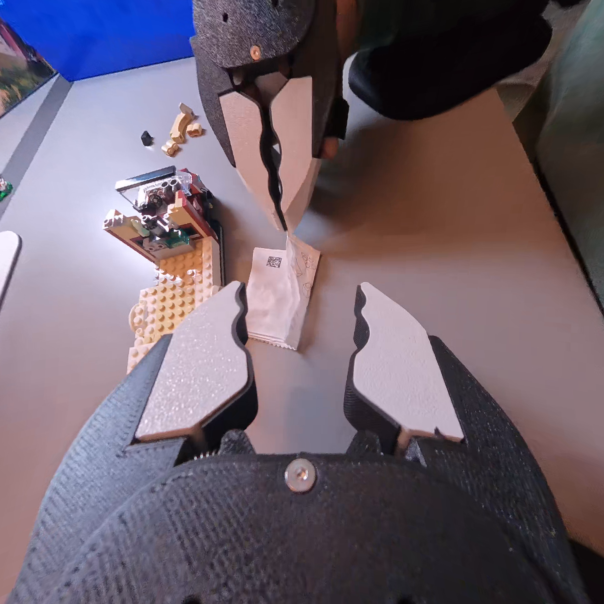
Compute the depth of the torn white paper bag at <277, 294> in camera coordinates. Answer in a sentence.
From the viewpoint of this photo, the torn white paper bag at <277, 294> is 7.8 inches away.
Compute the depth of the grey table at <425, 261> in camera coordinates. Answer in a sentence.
From the viewpoint of this photo, the grey table at <425, 261> is 7.4 inches away.
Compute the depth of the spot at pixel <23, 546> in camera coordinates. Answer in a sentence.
From the viewpoint of this photo, the spot at pixel <23, 546> is 6.6 inches away.
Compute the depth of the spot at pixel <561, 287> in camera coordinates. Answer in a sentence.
From the viewpoint of this photo, the spot at pixel <561, 287> is 6.4 inches away.
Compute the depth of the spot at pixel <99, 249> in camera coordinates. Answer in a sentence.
From the viewpoint of this photo, the spot at pixel <99, 249> is 10.2 inches away.
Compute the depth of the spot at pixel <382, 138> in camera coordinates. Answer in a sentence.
From the viewpoint of this photo, the spot at pixel <382, 138> is 9.5 inches away.
